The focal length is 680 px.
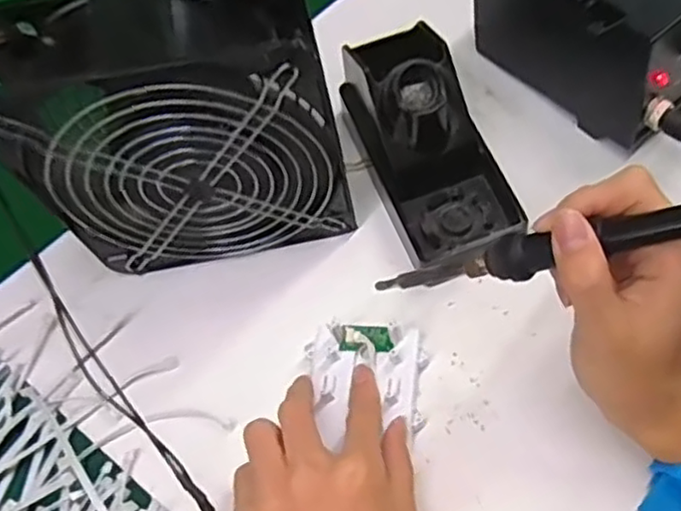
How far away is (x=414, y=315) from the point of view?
404mm

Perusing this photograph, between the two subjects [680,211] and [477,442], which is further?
[477,442]

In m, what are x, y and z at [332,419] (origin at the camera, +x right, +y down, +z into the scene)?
(-0.003, 0.089, 0.362)

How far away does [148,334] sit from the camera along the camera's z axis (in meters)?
0.42

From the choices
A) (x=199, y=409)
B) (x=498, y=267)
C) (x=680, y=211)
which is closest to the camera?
(x=680, y=211)

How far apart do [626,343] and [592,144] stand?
204 millimetres

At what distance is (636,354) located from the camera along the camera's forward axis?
27.9 cm

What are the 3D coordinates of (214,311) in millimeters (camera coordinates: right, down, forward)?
(-73, 37, 434)

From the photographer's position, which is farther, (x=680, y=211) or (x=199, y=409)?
(x=199, y=409)

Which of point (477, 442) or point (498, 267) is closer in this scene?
point (498, 267)

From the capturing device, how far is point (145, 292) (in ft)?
1.44

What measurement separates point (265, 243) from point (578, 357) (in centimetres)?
21.0

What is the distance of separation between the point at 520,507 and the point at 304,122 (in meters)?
0.22

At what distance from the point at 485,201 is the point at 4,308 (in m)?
0.30

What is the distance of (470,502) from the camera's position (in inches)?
13.28

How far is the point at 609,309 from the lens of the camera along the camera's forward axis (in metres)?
0.27

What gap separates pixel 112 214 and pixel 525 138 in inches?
10.13

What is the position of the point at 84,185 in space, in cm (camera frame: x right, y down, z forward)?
(-12.0, -2.9, 36.9)

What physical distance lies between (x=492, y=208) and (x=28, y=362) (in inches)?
11.35

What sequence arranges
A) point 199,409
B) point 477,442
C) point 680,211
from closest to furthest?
point 680,211 < point 477,442 < point 199,409

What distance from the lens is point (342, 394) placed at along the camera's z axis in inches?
14.60

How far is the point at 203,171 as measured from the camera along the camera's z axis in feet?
1.22

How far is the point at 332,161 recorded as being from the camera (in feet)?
1.24
